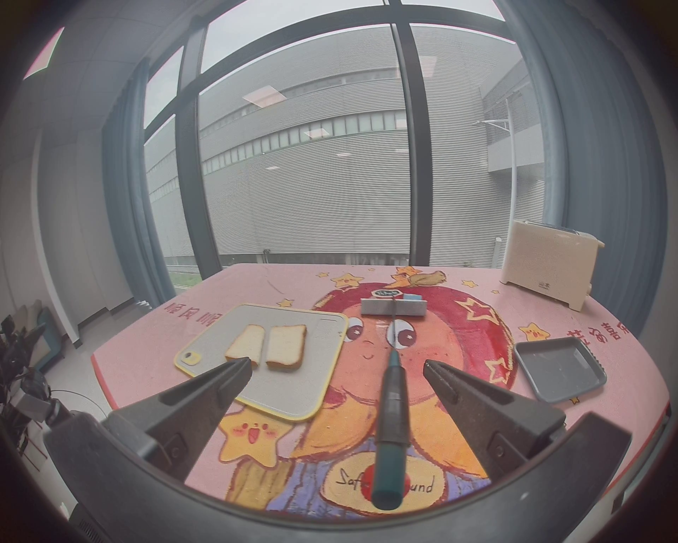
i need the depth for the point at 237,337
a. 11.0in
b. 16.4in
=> a
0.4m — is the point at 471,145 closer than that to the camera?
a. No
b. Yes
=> a
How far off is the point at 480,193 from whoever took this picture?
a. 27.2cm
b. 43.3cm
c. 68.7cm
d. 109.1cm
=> c
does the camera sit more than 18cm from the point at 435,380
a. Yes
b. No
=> b
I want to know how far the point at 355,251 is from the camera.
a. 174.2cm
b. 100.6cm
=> b
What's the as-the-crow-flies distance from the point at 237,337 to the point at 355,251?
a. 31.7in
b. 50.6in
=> a
